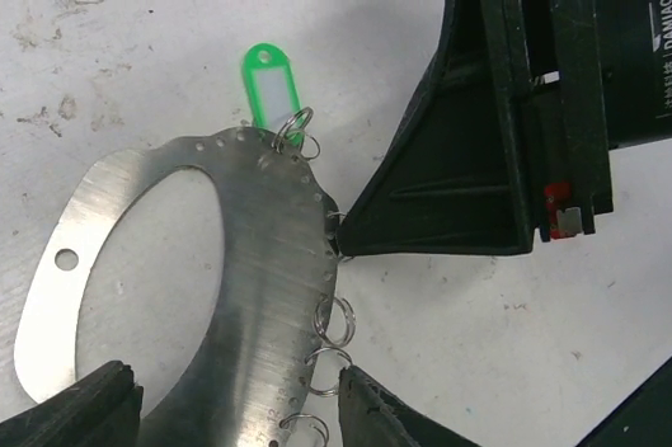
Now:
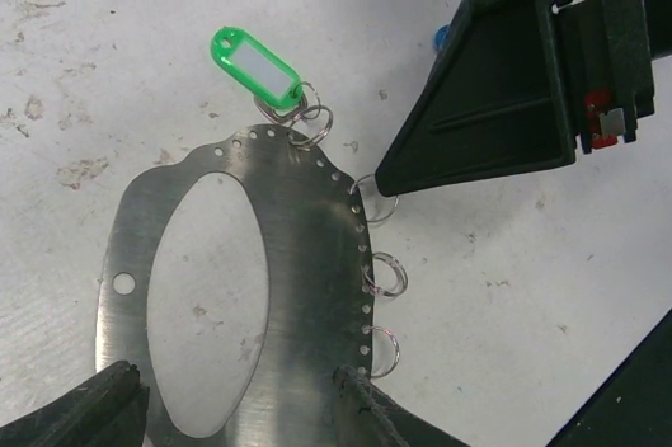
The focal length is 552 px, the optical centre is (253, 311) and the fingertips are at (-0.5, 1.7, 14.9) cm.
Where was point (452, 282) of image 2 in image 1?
[470, 303]
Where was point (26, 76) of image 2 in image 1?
[61, 75]
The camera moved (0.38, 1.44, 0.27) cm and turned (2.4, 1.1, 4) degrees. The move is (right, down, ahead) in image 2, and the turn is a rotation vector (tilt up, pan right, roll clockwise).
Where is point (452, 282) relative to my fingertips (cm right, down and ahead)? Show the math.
Match in image 1: (470, 303)
Lens distortion: small
Corrected for the turn = (470, 303) rotated by (-2.4, -1.1, -4) degrees = (458, 311)
Disparity in y = 311 − 282 = 29 px
Pixels from centre = 311 − 311 = 0 px
Depth = (focal length × move down − pixels from centre × move ahead) ÷ disparity = (552 × 1.44 − 0 × 0.27) ÷ 29 = (794.88 − 0) ÷ 29 = 794.88 ÷ 29 = 27.4 cm
Right of the camera = (x − centre x) × depth ÷ focal length = (452 − 253) × 27.4 ÷ 552 = 9.9 cm
Down from the camera = (y − centre y) × depth ÷ focal length = (282 − 311) × 27.4 ÷ 552 = -1.4 cm
Offset = (right, down, depth) − fingertips = (9.9, -1.4, 27.4) − (-0.5, 1.7, 14.9) = (10.4, -3.1, 12.5) cm
If I closed now, would that point be between the fingertips? no
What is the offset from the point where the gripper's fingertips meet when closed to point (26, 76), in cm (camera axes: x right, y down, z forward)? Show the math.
Match in image 1: (61, 75)
Lens distortion: small
Corrected for the turn = (61, 75) rotated by (-2.4, -1.1, -4) degrees = (37, 114)
Disparity in y = 114 − 76 = 38 px
Pixels from centre = 114 − 311 = -197 px
Depth = (focal length × move down − pixels from centre × move ahead) ÷ disparity = (552 × 1.44 − (-197) × 0.27) ÷ 38 = (794.88 − (-53.19)) ÷ 38 = 848.07 ÷ 38 = 22.3 cm
Right of the camera ≈ -9.3 cm
Down from the camera ≈ -9.6 cm
Offset = (right, down, depth) − fingertips = (-9.3, -9.6, 22.3) − (-0.5, 1.7, 14.9) = (-8.8, -11.3, 7.4) cm
If I closed now, would that point be between the fingertips? no
